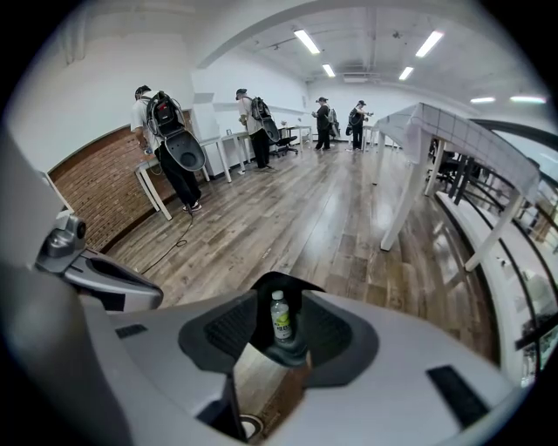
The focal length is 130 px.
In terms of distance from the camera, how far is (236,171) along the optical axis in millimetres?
2621

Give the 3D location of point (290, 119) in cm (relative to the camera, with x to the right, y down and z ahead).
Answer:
(39.5, -378.5, 394.4)

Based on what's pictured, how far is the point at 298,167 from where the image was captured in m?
2.181

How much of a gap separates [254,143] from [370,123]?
490.3 cm

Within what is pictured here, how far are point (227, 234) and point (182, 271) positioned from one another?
0.427 metres

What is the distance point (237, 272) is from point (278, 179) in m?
1.480

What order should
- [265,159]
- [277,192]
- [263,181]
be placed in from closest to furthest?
[277,192], [263,181], [265,159]

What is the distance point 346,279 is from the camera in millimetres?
589

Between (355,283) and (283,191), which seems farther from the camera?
(283,191)

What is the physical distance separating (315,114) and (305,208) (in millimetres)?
3591

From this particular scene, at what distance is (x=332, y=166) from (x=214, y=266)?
7.283ft

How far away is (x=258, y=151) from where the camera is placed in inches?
92.03

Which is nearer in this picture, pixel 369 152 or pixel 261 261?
pixel 261 261

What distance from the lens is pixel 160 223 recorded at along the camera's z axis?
4.492 ft

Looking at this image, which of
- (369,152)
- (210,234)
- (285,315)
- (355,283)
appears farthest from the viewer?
(369,152)

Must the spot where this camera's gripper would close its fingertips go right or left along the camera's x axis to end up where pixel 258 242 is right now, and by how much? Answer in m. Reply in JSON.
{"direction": "left", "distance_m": 0.137}

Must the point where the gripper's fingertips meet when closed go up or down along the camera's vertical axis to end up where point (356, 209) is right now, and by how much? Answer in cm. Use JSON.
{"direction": "up", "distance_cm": 19.3}

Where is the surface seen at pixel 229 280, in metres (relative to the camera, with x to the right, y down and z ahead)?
(-0.279, 0.303, 0.684)

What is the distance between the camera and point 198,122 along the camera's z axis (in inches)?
67.63

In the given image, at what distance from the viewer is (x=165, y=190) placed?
1781 millimetres

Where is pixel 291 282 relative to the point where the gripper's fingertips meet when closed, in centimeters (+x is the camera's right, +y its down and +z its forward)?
(4.4, 12.1, 28.0)

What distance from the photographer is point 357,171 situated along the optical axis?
1.774 meters

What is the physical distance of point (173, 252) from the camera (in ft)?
3.053

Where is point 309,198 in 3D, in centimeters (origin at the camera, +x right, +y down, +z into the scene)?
(29.0, -27.5, 126.8)

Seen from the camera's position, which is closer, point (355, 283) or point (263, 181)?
point (355, 283)

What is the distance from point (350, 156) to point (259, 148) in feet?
6.778

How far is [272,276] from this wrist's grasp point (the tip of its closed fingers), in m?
0.314
